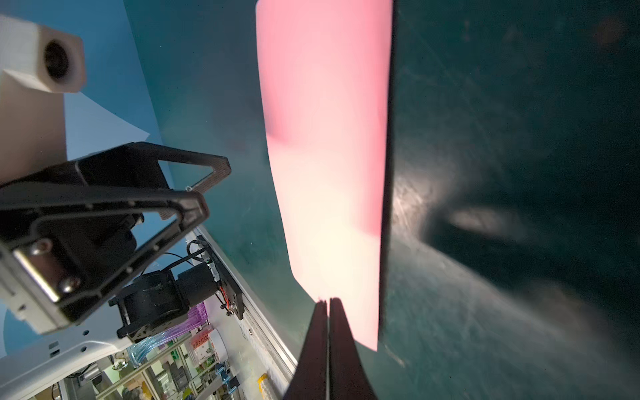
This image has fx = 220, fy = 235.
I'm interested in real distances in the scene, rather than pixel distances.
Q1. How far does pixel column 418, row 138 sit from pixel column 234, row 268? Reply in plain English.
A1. Straight-line distance, pixel column 234, row 268 to pixel column 418, row 138: 36.5 cm.

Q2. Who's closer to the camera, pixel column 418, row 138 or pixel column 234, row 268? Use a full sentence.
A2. Looking at pixel column 418, row 138 and pixel column 234, row 268, the camera sits closer to pixel column 418, row 138.

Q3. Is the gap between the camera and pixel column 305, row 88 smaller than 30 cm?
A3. yes

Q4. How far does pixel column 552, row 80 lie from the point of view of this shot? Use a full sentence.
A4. From the lens, pixel column 552, row 80 is about 6.1 cm away.

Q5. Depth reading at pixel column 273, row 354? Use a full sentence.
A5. Pixel column 273, row 354 has a depth from the camera of 33.5 cm.

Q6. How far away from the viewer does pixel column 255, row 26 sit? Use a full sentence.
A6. In this image, the depth of pixel column 255, row 26 is roughly 14.9 cm.

